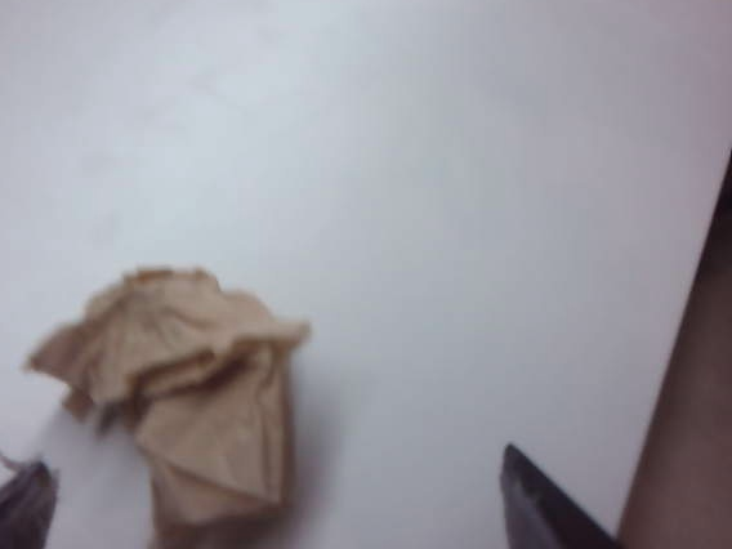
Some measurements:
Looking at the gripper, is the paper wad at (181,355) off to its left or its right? Left!
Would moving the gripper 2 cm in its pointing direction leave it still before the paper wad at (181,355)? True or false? true
